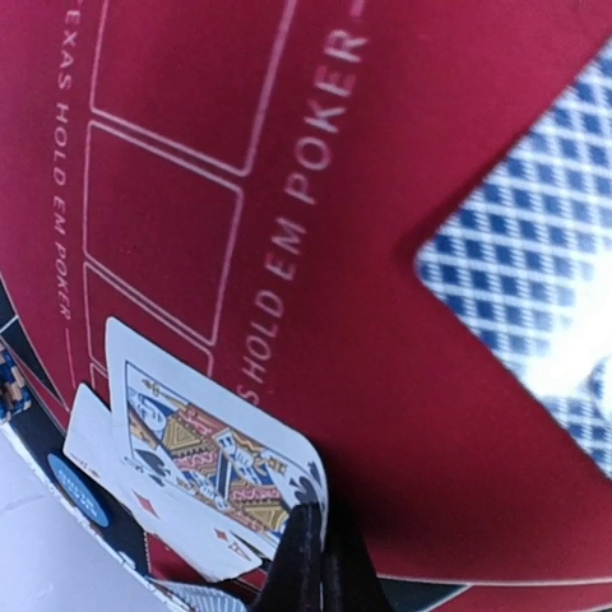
> For the blue disc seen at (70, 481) to end up at the face-up card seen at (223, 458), does it shift right or left?
right
> camera-relative depth of the blue disc versus the face-up card: farther or closer?
farther
